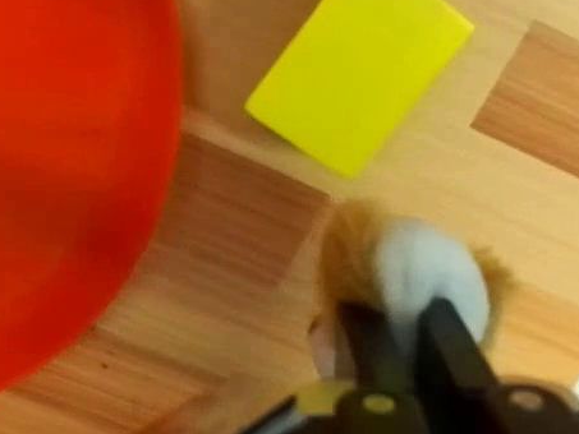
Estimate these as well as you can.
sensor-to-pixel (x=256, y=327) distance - 258mm
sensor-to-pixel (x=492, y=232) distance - 248mm
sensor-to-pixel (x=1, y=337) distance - 241mm
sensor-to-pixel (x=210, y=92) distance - 233mm
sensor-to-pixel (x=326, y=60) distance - 193mm
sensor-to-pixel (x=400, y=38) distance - 192mm
